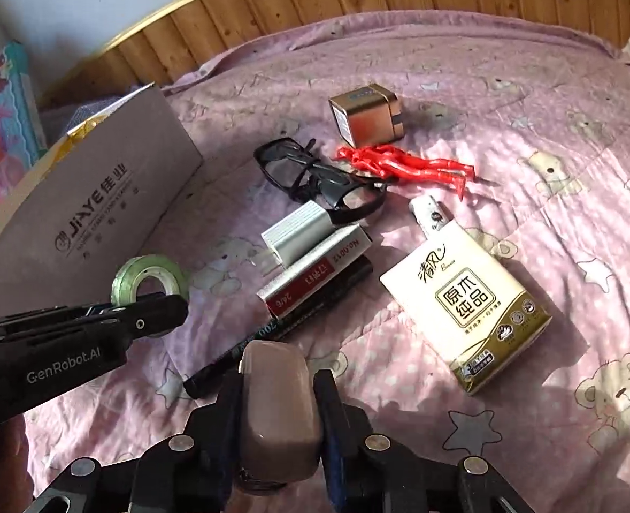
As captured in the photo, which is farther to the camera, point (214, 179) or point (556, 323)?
point (214, 179)

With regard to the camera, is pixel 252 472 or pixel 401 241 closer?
pixel 252 472

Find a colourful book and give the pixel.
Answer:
(0, 99)

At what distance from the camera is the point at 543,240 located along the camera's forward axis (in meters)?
0.18

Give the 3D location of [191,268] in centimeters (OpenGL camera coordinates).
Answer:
(-10.0, -0.8, -25.5)

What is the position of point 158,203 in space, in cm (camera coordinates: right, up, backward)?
(-16.5, 6.1, -32.1)

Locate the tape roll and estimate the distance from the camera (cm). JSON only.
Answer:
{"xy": [146, 271], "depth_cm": 16.6}

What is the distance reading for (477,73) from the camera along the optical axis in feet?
1.18

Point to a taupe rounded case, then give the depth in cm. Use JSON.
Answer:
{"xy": [278, 411], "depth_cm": 9.1}

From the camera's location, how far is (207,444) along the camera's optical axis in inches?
2.78

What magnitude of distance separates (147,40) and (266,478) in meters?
0.90

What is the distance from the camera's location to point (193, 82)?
2.162 ft

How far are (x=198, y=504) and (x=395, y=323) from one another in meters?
0.14

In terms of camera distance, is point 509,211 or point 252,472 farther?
point 509,211

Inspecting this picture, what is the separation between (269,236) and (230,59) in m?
0.62

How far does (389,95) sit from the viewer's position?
0.27m

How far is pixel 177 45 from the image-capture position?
24.59 inches

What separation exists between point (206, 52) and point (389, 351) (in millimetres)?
770

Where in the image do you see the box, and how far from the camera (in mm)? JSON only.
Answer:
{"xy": [107, 228], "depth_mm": 263}

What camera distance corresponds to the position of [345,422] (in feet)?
0.28

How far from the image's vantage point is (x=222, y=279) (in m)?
0.23
